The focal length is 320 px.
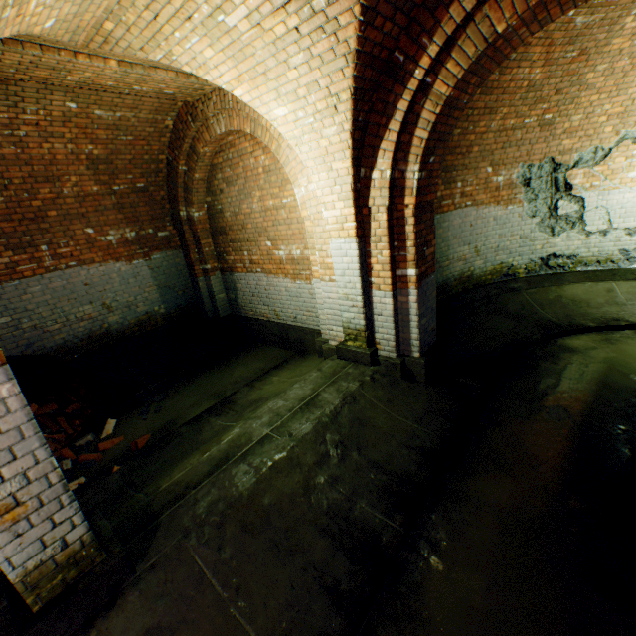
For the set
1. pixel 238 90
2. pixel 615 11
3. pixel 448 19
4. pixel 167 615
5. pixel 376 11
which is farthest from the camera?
pixel 615 11

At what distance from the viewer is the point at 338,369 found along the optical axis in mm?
4789

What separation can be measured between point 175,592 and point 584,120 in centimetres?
865

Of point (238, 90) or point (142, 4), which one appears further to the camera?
point (238, 90)

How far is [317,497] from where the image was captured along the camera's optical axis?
10.0 ft

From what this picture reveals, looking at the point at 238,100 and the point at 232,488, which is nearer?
the point at 232,488

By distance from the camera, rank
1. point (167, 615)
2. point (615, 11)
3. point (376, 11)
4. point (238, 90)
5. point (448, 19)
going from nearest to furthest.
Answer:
point (167, 615), point (376, 11), point (448, 19), point (238, 90), point (615, 11)

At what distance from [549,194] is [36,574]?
8685 millimetres

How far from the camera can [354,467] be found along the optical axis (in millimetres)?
3361

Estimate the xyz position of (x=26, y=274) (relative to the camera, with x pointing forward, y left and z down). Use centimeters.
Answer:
(547, 502, -74)

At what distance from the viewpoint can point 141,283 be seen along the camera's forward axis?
22.7 ft

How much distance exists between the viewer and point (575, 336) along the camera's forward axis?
564 cm

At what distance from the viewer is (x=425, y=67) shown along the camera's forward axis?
3.14 metres

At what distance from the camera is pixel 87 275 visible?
6.16 metres

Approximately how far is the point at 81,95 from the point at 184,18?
2656mm

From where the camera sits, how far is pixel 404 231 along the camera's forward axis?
4.04m

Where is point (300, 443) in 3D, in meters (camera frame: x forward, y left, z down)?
(3.45, 0.19, 1.36)

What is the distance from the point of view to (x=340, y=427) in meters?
3.73

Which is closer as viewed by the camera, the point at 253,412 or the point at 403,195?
the point at 403,195

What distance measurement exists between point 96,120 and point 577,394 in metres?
8.18

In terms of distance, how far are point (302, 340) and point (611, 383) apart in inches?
189

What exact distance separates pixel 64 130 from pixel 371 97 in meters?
4.78

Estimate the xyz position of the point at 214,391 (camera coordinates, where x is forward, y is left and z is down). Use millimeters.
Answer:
(5656, 1847, 1299)
